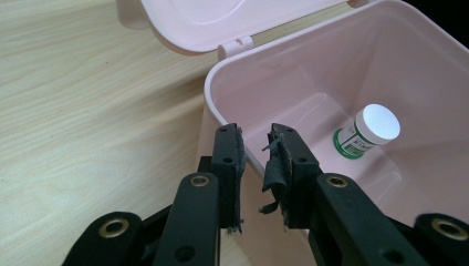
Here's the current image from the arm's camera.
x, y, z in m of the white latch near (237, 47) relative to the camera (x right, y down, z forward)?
(0.001, -0.042, 0.118)

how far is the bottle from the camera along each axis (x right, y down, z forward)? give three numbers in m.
(0.131, -0.003, 0.225)

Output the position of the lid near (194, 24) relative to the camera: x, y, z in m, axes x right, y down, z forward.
(-0.030, -0.081, 0.180)

